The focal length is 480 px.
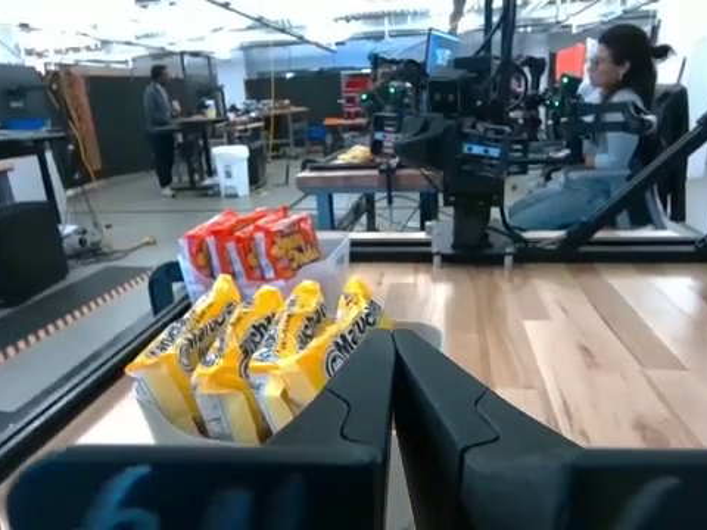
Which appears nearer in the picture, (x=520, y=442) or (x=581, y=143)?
(x=520, y=442)

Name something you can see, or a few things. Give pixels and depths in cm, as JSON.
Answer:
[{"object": "person", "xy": [625, 152], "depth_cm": 171.3}, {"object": "yellow packets", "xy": [252, 361], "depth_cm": 28.9}]

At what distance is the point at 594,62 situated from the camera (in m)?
1.773

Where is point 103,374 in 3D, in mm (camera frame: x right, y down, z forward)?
(-242, 106, 459)

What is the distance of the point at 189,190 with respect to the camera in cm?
617.5

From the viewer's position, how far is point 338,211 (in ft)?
8.008

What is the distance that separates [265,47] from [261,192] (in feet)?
5.379

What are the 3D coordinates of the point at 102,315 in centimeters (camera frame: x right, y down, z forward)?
(-153.3, 31.0, 289.0)

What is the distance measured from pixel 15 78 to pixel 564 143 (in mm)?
4279

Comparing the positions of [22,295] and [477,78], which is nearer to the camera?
[477,78]

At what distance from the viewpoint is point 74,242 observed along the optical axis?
13.626ft

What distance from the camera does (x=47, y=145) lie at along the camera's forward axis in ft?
13.518

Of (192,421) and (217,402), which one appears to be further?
(192,421)

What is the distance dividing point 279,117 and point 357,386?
595.2 cm

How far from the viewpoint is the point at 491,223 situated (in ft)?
2.613

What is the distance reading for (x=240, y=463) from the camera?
3.5cm

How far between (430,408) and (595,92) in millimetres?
2006

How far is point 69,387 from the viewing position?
432 mm
